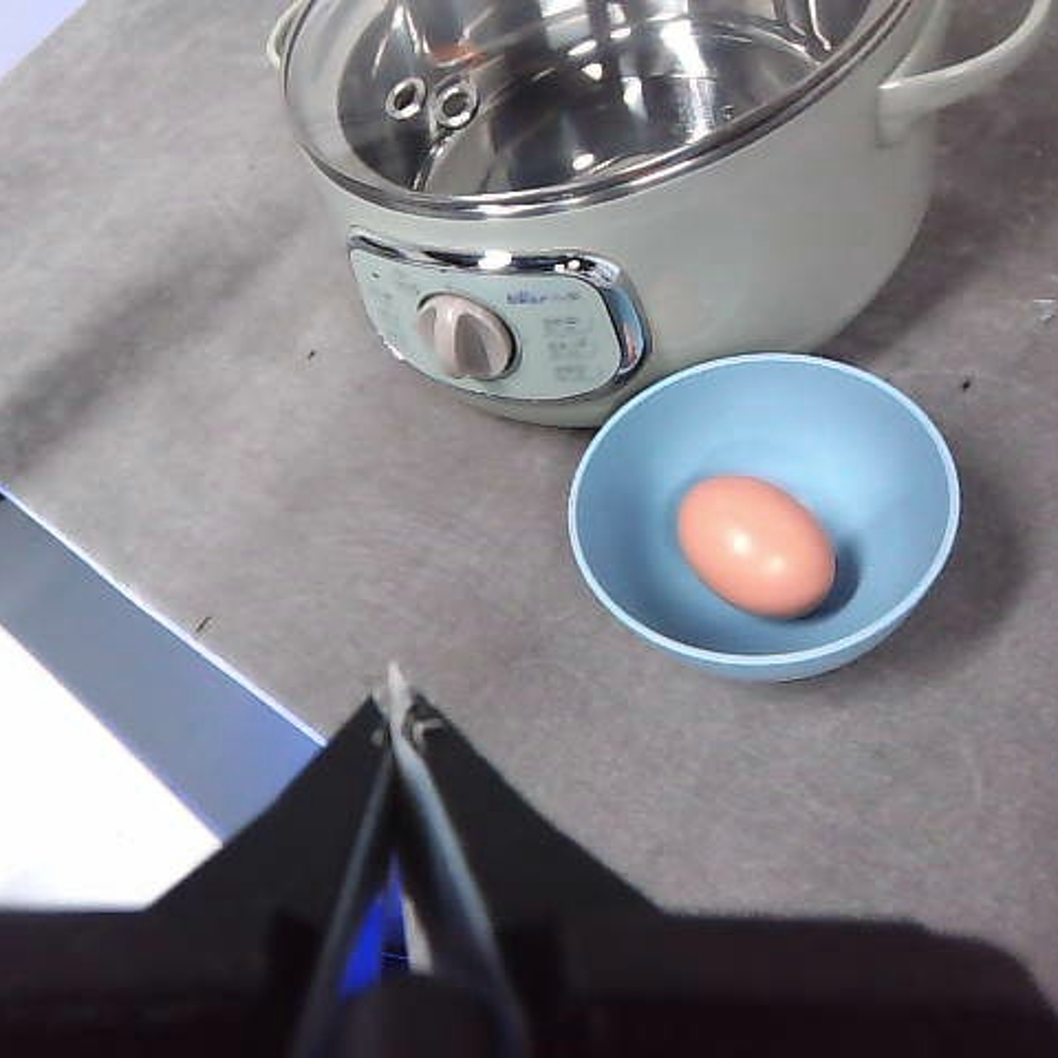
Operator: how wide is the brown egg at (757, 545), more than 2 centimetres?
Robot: yes
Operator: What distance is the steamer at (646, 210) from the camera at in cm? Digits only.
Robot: 31.2
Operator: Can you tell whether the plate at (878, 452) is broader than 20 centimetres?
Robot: no
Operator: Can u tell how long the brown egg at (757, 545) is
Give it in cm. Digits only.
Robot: 5.9
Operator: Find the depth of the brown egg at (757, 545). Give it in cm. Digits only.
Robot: 33.4
